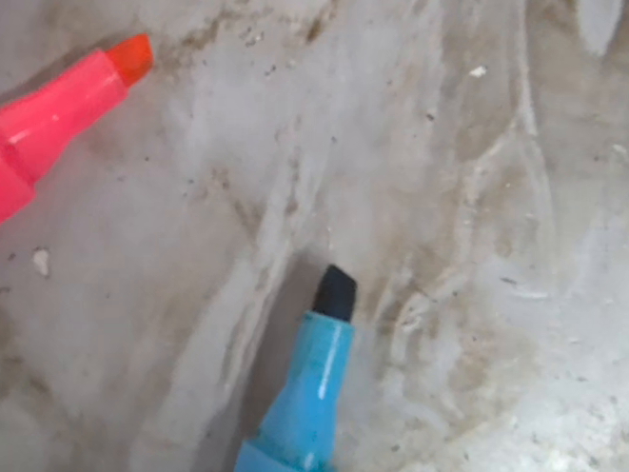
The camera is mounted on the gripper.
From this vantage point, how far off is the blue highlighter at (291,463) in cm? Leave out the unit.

9.1

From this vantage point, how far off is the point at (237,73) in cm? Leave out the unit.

10.4

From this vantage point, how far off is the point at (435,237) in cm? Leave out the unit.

10.7

